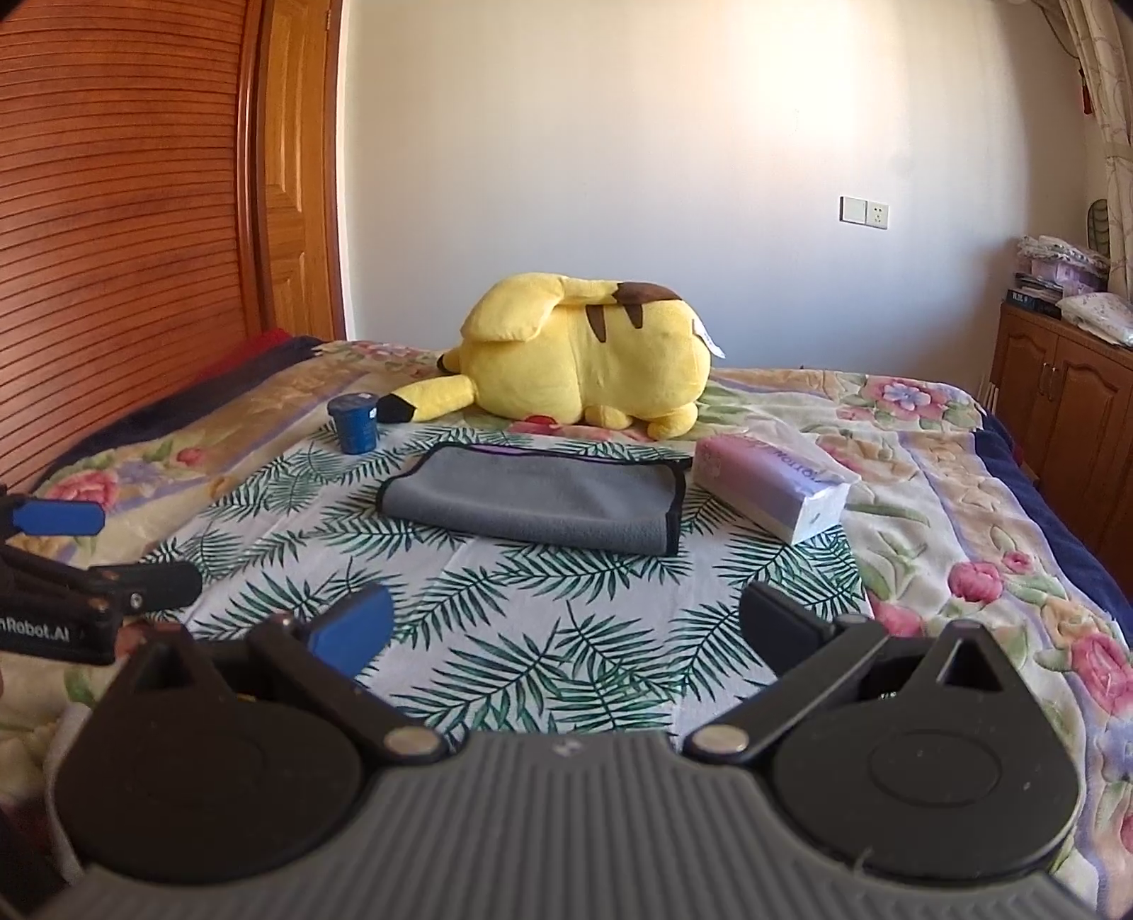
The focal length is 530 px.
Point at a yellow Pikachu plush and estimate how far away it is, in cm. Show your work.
Position in the image: (564, 349)
Endpoints: (547, 416), (556, 274)
Apparent size = sqrt((556 - 547)^2 + (416 - 274)^2) = 142 px
Physical size ≈ 21.7 cm
Depth = focal length * physical size / apparent size = 530 * 21.7 / 142 = 81.0 cm
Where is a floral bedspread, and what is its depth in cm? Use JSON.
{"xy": [942, 541], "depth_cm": 48.9}
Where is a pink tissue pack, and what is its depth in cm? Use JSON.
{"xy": [788, 487], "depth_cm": 46.1}
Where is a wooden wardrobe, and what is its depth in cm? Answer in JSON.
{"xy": [167, 177], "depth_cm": 62.7}
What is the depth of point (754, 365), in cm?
168.6
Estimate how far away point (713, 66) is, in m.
1.281
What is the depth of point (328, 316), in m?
1.862
